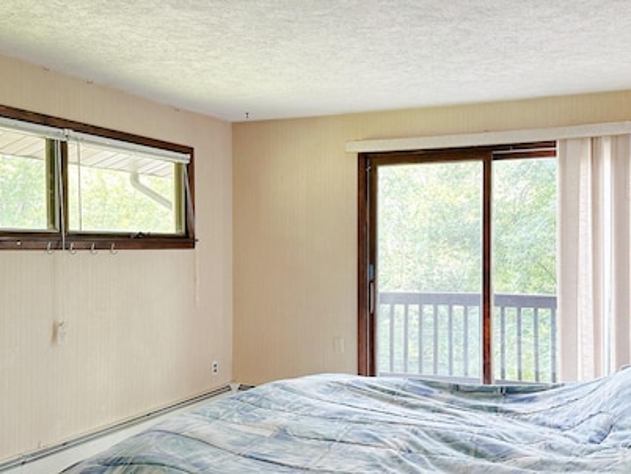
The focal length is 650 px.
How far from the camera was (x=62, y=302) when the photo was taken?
3939mm

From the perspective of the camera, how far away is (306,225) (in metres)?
5.32

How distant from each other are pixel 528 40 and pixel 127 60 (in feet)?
7.09

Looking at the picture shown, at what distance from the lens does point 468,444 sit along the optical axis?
2.17 meters

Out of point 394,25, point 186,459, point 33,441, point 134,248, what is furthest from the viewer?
point 134,248

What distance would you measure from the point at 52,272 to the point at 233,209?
6.48 ft

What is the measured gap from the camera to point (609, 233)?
431cm

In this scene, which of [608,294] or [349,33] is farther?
[608,294]

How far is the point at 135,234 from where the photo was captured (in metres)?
4.55

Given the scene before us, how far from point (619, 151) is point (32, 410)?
401 cm

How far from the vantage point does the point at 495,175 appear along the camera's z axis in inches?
187

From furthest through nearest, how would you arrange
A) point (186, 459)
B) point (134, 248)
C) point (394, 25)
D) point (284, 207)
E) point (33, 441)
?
point (284, 207) → point (134, 248) → point (33, 441) → point (394, 25) → point (186, 459)

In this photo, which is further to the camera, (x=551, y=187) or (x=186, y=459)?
(x=551, y=187)

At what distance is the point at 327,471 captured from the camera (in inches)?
76.8

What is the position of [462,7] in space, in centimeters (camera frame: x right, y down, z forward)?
(63, -99, 281)

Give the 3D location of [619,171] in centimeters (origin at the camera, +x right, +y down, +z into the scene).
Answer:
(203, -43, 430)

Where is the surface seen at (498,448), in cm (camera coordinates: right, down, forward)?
(60, 69, 210)

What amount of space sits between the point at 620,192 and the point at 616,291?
663 millimetres

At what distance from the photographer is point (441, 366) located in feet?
16.3

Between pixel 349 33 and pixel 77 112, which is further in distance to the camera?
pixel 77 112

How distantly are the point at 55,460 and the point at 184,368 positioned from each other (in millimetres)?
1304

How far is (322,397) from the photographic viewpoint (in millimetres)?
2835

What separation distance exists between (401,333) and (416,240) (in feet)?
2.46
